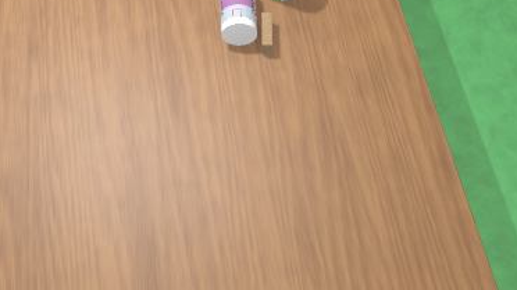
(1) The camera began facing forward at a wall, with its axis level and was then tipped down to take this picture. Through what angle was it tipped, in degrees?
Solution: Roughly 63 deg
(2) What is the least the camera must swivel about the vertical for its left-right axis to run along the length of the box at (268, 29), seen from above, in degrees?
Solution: Roughly 90 deg
